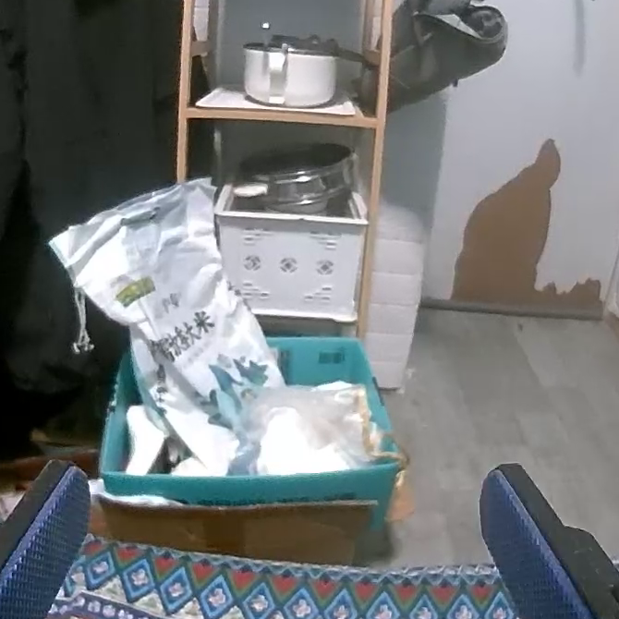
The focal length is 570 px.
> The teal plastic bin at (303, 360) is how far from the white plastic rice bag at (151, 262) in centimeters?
It's about 29.1 cm.
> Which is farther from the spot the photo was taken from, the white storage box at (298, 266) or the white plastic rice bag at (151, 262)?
It would be the white storage box.
